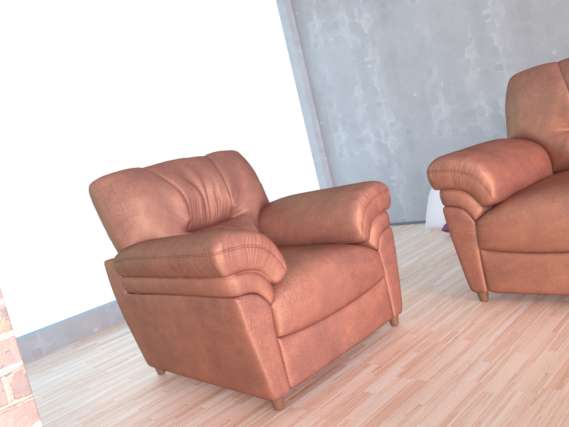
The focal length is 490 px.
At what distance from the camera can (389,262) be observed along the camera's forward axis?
2.06m

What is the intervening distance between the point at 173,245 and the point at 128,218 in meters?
0.47

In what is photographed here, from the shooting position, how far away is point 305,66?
4.75m

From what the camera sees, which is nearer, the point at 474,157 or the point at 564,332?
the point at 564,332

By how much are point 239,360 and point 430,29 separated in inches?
124

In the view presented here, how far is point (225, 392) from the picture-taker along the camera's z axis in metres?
1.85

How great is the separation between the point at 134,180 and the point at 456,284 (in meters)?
1.61

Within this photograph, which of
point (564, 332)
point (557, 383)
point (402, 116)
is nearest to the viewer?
point (557, 383)

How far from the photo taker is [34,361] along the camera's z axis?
288cm

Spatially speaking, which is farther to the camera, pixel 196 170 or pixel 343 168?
pixel 343 168

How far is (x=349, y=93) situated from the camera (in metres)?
4.46

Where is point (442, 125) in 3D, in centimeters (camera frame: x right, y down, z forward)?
(125, -69, 391)

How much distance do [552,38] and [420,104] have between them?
3.41 feet

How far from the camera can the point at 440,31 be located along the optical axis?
3731 mm

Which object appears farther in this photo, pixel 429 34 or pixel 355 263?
pixel 429 34

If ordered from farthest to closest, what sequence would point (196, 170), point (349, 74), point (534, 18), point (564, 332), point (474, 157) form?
1. point (349, 74)
2. point (534, 18)
3. point (196, 170)
4. point (474, 157)
5. point (564, 332)

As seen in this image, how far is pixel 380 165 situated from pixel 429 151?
0.50 meters

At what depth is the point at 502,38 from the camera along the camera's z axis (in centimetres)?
344

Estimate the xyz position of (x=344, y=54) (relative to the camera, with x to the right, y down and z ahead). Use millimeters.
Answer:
(533, -1421, 4398)

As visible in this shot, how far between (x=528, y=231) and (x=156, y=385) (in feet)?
5.32

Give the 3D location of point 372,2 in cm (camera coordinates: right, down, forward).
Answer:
(73, -175, 408)

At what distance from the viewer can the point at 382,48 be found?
412cm

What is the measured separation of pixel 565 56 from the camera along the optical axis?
319 centimetres
